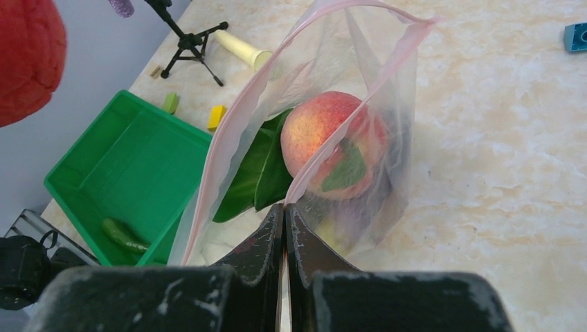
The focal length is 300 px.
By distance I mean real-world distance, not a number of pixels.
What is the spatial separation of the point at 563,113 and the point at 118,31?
0.916 metres

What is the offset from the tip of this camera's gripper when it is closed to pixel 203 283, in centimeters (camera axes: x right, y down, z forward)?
(-0.6, -0.8, -11.7)

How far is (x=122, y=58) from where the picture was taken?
0.781 metres

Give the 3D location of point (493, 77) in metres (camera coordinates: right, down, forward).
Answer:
(0.271, -0.124, 0.402)

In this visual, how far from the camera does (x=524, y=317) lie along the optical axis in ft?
0.925

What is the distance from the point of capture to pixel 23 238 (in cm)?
43.3

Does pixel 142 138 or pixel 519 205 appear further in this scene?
pixel 142 138

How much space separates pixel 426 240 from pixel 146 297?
36.2 centimetres

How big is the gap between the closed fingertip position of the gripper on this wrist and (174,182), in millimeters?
439

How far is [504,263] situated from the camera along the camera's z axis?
1.004 feet

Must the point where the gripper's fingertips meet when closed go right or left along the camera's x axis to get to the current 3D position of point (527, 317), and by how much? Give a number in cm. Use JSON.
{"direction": "right", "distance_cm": 22.6}

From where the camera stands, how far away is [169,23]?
585 millimetres

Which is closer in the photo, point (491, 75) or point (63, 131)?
point (491, 75)

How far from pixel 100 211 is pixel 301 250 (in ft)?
2.014

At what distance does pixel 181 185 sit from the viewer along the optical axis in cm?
52.8

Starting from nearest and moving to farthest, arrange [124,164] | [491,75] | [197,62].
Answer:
[491,75], [124,164], [197,62]

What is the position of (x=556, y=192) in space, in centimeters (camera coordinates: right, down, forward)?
(28.2, 2.6, 31.7)

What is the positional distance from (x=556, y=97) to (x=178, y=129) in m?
0.576

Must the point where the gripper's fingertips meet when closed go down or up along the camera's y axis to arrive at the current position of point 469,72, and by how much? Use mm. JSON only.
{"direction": "up", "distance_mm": 155}

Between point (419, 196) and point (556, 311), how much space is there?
0.162 meters

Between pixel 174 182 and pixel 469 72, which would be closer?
pixel 469 72

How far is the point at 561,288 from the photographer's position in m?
0.281

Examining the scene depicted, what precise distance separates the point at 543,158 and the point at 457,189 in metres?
0.098

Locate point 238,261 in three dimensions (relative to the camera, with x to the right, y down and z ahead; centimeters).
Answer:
(-1.5, 2.5, 8.0)

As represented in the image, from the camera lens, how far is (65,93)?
27.22 inches

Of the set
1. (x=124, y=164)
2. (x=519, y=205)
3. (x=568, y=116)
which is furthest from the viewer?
(x=124, y=164)

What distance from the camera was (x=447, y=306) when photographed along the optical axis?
31mm
